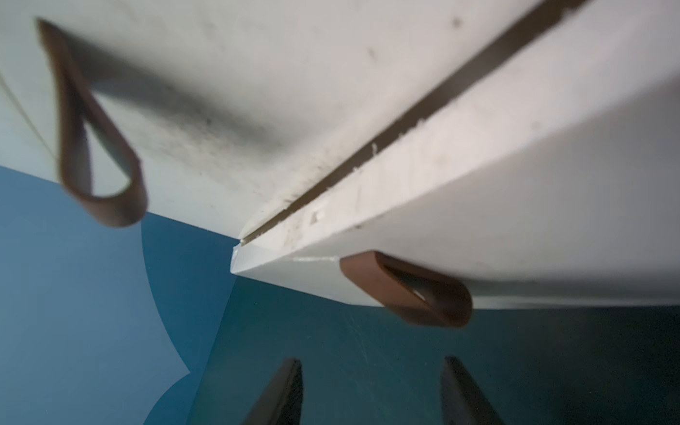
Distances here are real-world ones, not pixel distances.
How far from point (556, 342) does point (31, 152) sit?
0.616ft

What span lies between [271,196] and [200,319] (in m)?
0.601

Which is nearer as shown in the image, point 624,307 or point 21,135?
point 624,307

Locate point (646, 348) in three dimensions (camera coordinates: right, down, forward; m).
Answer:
(0.073, 0.030, 0.074)

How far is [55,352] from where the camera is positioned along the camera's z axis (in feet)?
1.821

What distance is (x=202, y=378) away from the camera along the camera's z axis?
59.8 cm

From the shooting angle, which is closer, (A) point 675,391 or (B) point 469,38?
(B) point 469,38

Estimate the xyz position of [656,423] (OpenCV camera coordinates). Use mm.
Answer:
(70, 43, 69)

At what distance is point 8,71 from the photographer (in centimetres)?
7.6

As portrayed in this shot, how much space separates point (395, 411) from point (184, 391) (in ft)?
1.997

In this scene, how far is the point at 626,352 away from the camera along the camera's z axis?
77mm

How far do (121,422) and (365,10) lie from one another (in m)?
0.750

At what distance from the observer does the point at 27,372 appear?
1.775 ft

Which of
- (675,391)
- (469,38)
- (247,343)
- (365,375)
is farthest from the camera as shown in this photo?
(247,343)

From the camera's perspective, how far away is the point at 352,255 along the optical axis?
0.087 meters

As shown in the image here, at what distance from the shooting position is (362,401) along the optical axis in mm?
166

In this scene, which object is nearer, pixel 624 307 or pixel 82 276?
pixel 624 307

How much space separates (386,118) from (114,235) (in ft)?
2.169

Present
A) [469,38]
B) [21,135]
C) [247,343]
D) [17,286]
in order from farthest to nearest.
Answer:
[17,286] → [247,343] → [21,135] → [469,38]

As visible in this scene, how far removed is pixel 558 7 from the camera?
3.6 cm

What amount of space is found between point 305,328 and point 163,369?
484mm

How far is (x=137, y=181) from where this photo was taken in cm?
6.3

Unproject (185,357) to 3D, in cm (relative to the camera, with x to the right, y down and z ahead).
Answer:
(-27.9, 24.4, 62.3)
